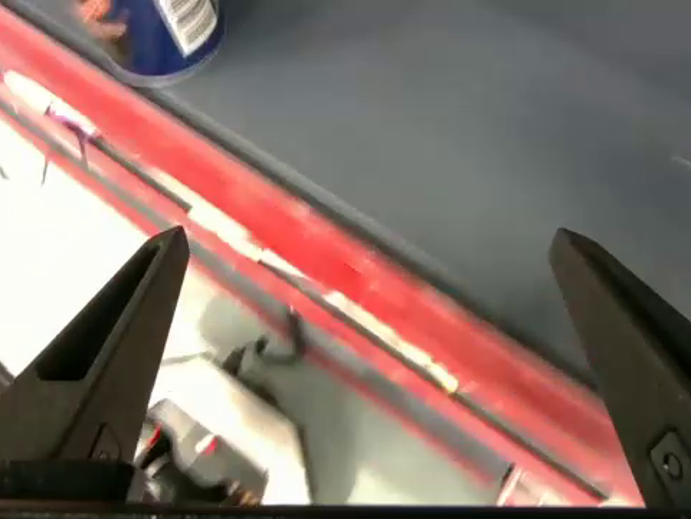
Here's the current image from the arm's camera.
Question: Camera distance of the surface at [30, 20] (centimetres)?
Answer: 26.8

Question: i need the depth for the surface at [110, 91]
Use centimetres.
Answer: 25.1

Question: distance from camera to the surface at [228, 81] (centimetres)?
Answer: 24.0

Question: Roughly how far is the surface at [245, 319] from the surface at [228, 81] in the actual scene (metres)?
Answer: 0.887

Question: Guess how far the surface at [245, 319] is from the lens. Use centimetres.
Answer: 107.9

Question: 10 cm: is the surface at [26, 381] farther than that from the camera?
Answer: No

